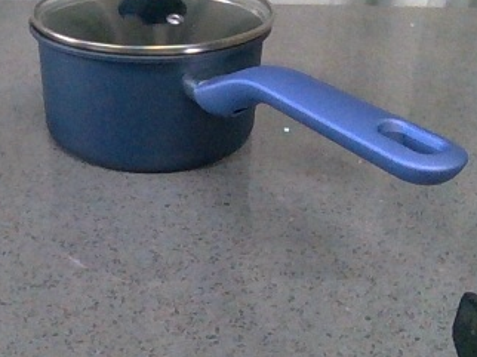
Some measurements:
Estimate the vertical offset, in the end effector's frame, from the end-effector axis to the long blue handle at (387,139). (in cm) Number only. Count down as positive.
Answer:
3.6
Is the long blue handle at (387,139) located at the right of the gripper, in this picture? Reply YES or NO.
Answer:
YES
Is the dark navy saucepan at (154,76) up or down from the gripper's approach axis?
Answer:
down
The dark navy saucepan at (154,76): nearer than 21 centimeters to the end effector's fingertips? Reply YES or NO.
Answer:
NO
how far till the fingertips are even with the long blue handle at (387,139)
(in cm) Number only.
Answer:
13.7
